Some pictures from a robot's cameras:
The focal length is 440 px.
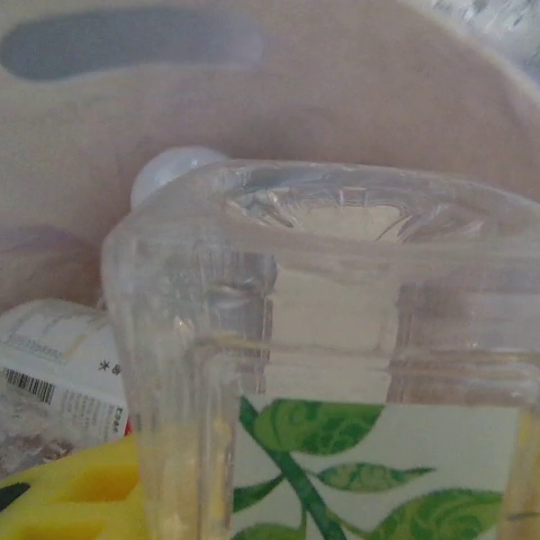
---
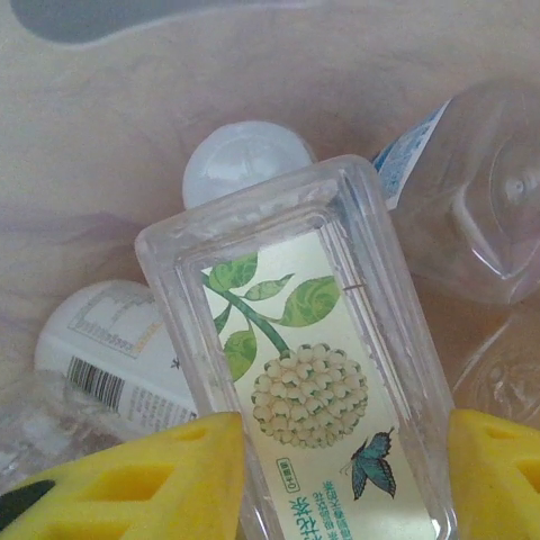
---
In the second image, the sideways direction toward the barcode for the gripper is left.
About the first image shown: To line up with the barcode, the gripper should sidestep left.
